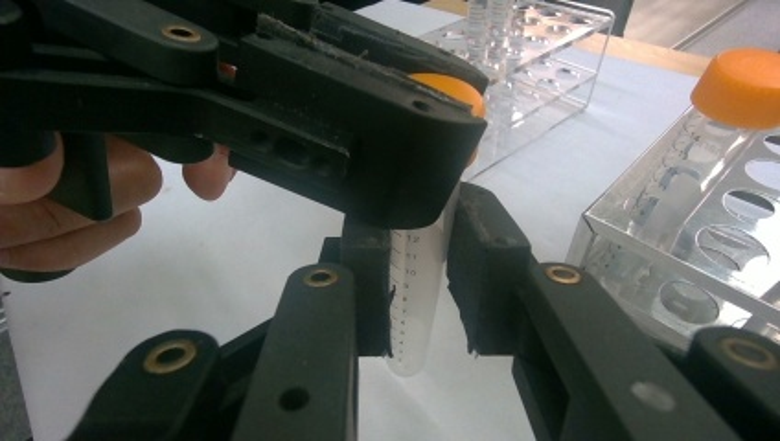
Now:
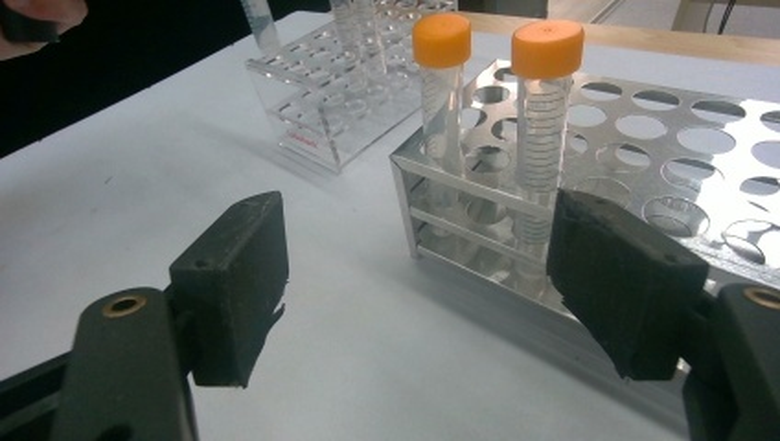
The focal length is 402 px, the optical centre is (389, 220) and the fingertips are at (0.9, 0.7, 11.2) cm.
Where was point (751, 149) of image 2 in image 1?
out of view
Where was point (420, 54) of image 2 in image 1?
[714, 101]
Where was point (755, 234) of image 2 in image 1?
out of view
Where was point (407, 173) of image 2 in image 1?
[601, 238]
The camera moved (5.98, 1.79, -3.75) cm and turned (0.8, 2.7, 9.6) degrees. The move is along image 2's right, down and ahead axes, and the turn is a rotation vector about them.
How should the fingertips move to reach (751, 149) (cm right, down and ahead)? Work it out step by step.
Match in image 1: out of view, so can't triangulate
Estimated depth ≈ 14.7 cm
Right of the camera ≈ 13.4 cm
Down from the camera ≈ -2.6 cm
From the fingertips = (right, down, depth) - fingertips = (13.4, -2.6, 14.7) - (0.9, 0.7, 11.2) = (12.5, -3.3, 3.5) cm
Would the fingertips close on that exact spot? no
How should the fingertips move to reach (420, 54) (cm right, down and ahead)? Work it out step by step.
Match in image 1: (714, 101)
Lens distortion: small
Without the rotation = (714, 101) rotated by (-0.8, -2.7, -9.6) degrees = (660, 62)
Disparity in x = 660 - 420 = 240 px
Pixels from centre = 660 - 389 = 271 px
Depth = (focal length · move right - pixels from centre · move ahead) / disparity = (402 · 5.98 - 271 · (-3.75)) / 240 = (2403.96 - (-1016.25)) / 240 = 3420.21 / 240 = 14.3 cm
Right of the camera = (x - centre x) · depth / focal length = (420 - 389) · 14.3 / 402 = 1.1 cm
Down from the camera = (y - centre y) · depth / focal length = (54 - 220) · 14.3 / 402 = -5.9 cm
From the fingertips = (right, down, depth) - fingertips = (1.1, -5.9, 14.3) - (0.9, 0.7, 11.2) = (0.2, -6.6, 3.1) cm
Would the fingertips close on that exact spot? no
